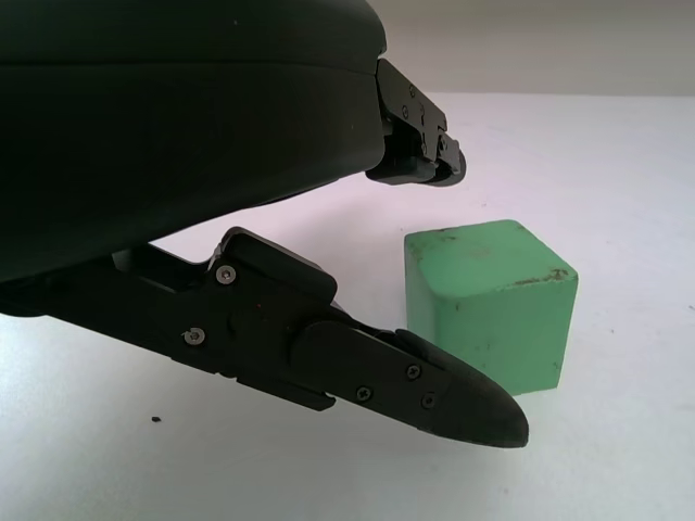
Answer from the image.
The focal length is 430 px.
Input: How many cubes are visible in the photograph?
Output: There is one cube visible in the photograph.
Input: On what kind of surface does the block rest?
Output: The block rests on a flat, whitish surface.
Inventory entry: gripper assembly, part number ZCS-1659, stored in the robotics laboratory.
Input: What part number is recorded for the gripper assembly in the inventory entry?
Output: The part number recorded for the gripper assembly is ZCS-1659.
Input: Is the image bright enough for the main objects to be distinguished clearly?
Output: Yes, the scene is bright enough for the main objects to be distinguished clearly.
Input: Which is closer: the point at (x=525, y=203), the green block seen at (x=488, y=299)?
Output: The green block seen at (x=488, y=299)
